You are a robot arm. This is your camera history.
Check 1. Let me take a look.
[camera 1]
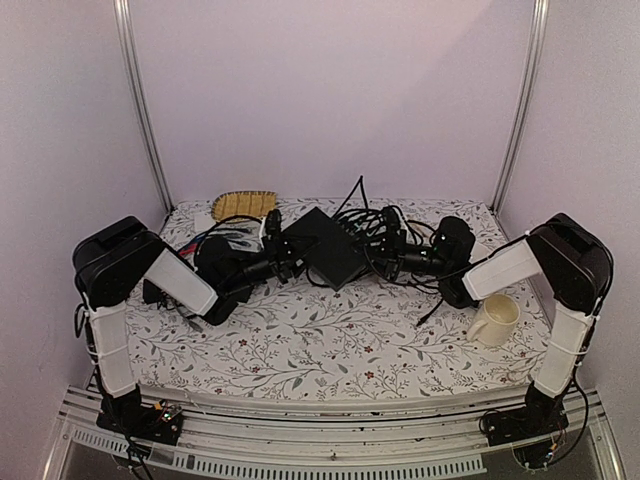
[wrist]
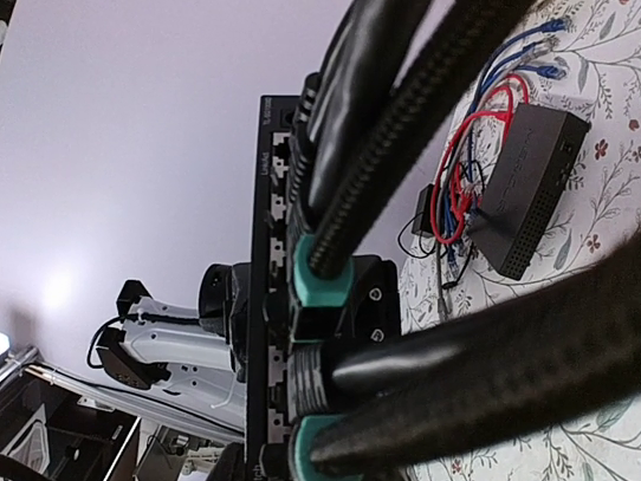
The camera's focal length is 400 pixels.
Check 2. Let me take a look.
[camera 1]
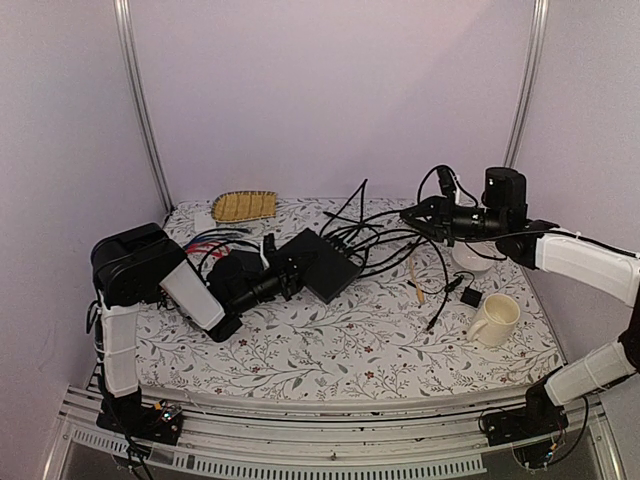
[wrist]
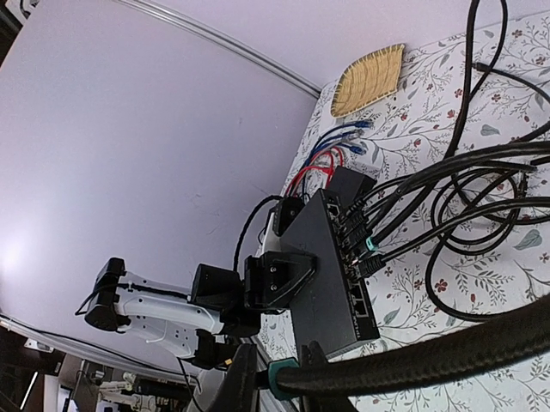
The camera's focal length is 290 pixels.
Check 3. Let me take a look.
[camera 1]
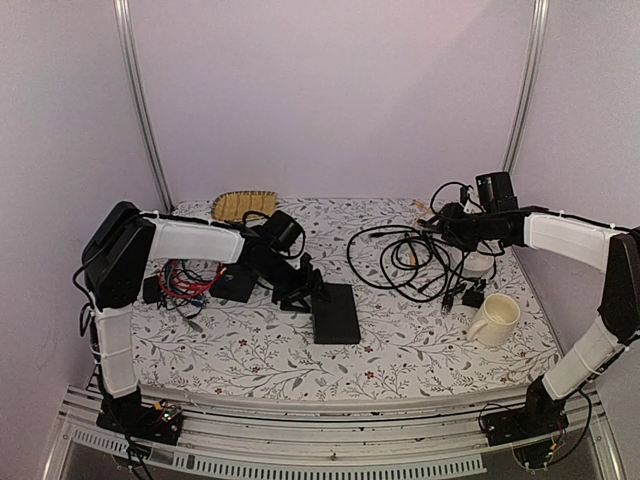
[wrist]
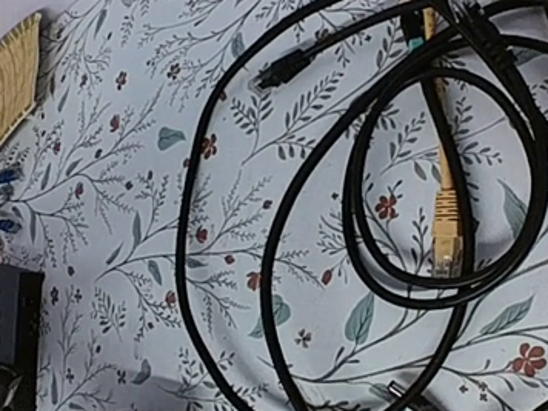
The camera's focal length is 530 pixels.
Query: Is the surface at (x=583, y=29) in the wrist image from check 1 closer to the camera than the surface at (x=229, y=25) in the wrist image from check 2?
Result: yes
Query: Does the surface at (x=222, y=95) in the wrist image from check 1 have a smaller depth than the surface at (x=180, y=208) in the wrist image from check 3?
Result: no
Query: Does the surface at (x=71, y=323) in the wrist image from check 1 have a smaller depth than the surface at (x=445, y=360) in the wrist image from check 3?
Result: no
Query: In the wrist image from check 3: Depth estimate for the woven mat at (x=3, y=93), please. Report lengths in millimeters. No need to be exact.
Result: 603 mm
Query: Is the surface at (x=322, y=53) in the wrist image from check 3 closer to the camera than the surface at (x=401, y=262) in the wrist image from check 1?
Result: yes
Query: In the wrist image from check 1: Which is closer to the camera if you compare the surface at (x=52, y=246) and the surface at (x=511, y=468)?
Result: the surface at (x=511, y=468)
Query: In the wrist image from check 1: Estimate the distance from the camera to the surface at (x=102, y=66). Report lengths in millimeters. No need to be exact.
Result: 644 mm
